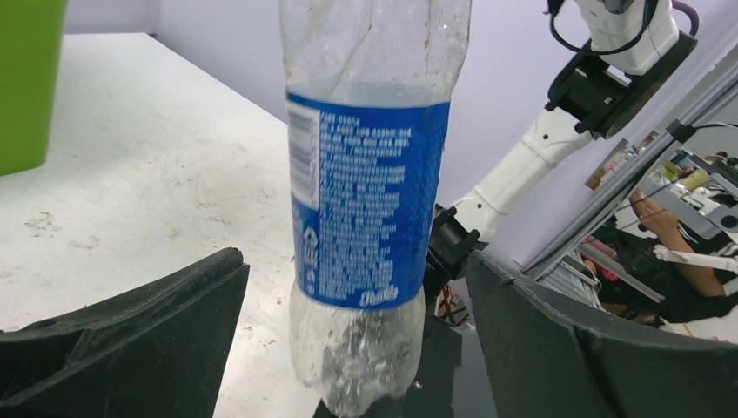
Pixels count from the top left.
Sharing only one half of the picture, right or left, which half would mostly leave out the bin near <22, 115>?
right

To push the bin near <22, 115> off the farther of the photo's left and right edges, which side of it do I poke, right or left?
left

